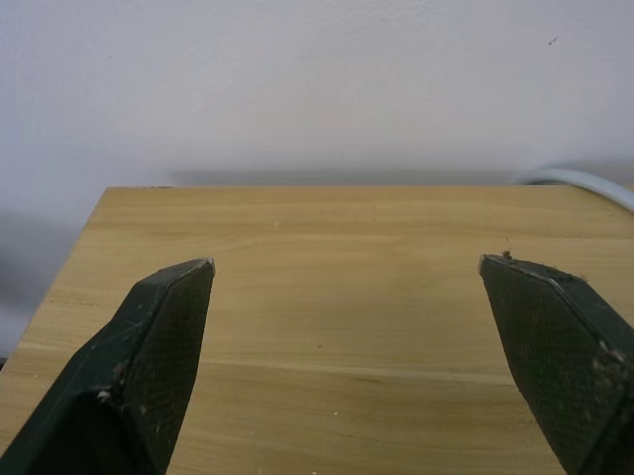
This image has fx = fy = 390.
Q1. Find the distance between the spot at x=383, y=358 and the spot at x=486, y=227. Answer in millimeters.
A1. approximately 90mm

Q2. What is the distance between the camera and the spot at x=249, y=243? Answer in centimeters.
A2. approximately 21.0cm

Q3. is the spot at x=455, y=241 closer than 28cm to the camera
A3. yes

